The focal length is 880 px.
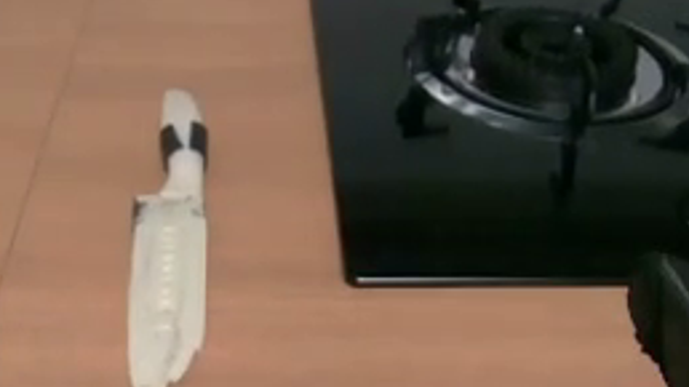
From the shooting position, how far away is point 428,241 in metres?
0.469

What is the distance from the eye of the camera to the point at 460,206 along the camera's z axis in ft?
1.616

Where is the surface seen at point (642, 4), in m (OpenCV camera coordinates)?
(0.220, -0.139, 0.702)

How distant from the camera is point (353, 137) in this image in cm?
53.5

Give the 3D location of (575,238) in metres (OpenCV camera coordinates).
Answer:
(0.120, 0.026, 0.478)

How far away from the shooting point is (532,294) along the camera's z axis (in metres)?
0.444

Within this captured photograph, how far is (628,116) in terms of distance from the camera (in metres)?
0.574

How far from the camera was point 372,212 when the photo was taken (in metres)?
0.482

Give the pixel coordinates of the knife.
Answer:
(169, 284)

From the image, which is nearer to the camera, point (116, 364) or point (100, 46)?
point (116, 364)

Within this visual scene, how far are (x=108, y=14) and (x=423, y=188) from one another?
301 millimetres

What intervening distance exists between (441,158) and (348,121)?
6.5 cm

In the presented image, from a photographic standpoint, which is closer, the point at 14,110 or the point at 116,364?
the point at 116,364

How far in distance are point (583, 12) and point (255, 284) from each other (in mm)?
376

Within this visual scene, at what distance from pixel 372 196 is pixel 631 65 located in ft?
0.743

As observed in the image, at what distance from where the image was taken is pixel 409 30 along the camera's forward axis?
2.092 ft

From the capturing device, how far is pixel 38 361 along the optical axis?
385mm
